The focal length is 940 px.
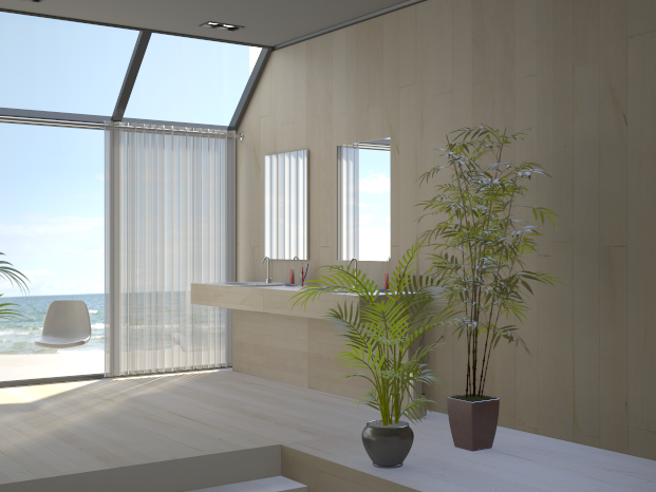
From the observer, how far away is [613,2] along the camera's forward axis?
16.2 ft

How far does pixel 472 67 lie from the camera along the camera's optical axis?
5833 mm

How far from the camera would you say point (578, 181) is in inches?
202

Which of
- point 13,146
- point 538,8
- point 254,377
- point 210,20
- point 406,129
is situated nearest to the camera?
point 538,8

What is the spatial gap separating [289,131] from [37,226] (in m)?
10.9

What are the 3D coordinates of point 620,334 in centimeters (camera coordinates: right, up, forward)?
(154, -46, 490)

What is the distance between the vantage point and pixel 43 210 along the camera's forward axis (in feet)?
56.8

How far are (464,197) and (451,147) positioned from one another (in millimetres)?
351

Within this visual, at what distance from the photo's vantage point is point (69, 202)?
57.3ft

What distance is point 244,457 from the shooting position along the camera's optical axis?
5006 mm

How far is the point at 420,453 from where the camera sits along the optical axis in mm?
4904

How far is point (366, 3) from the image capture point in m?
6.42

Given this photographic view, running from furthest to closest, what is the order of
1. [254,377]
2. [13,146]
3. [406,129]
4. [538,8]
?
[13,146]
[254,377]
[406,129]
[538,8]

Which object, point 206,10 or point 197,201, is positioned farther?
point 197,201

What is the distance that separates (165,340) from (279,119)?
209cm

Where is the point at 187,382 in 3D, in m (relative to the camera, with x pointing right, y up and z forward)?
(-1.12, -1.09, 7.46)

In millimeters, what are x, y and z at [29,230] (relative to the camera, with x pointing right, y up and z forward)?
(-5480, 281, 17208)

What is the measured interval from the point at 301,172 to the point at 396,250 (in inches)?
52.4

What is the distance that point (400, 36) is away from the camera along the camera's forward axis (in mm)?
6423

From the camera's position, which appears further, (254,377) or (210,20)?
(254,377)

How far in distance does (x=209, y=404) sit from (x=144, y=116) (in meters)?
12.3

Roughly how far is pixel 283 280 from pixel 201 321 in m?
0.87

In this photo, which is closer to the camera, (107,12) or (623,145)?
(623,145)
